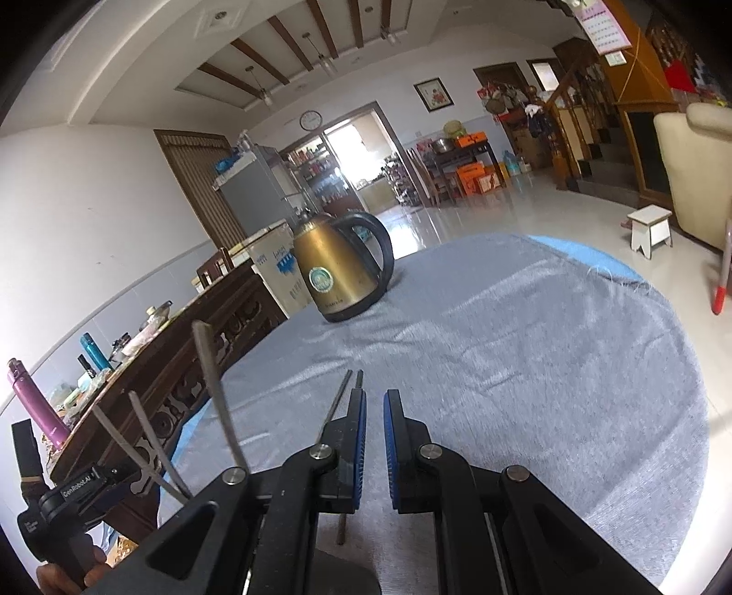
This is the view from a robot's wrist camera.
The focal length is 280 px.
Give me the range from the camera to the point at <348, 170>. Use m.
Somewhere near 4.228 metres.
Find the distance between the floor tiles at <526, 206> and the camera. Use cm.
233.5 centimetres.
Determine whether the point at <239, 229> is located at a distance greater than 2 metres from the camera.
yes
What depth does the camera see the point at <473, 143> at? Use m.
The depth is 3.102 metres.
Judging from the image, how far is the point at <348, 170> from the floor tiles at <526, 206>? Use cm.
Close to 303.7 centimetres.
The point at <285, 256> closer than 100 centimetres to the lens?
no
